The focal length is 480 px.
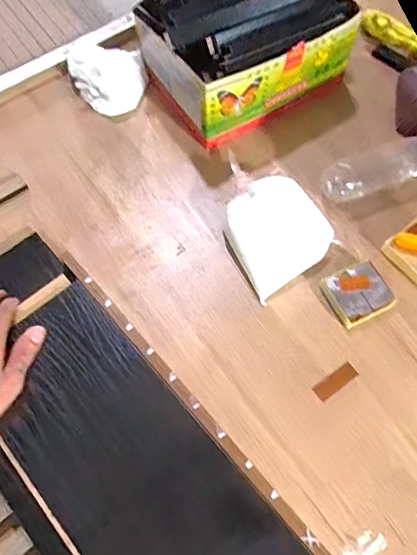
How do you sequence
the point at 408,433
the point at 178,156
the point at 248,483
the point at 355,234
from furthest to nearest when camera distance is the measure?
the point at 178,156
the point at 355,234
the point at 408,433
the point at 248,483

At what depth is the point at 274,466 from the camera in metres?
0.495

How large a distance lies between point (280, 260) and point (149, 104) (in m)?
0.318

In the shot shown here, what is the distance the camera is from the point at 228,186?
60.7 cm

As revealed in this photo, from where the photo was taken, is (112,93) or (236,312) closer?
(236,312)

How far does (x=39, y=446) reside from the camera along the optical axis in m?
0.468

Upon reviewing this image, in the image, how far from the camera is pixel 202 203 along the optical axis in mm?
622

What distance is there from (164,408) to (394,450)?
0.240m

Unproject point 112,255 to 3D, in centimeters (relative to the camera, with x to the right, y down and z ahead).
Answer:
(-11.6, -2.7, 58.2)

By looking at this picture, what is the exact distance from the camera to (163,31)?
1.950ft

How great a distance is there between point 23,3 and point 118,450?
762 millimetres

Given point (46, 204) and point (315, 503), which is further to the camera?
point (46, 204)

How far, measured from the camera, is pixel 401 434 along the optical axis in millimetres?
500

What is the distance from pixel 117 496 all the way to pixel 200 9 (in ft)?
1.816

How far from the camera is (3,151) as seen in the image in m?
0.666

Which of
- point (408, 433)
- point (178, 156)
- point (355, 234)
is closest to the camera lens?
point (408, 433)

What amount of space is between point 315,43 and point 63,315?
0.447 meters

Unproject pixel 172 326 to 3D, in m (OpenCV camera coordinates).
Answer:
(-0.041, 0.056, 0.552)

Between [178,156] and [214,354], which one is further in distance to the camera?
[178,156]

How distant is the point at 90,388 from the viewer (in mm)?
483

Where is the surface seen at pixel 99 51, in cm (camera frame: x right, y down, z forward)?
(-16.6, -34.2, 72.1)

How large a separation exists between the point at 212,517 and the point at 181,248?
30.0 centimetres

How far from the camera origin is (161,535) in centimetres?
43.1
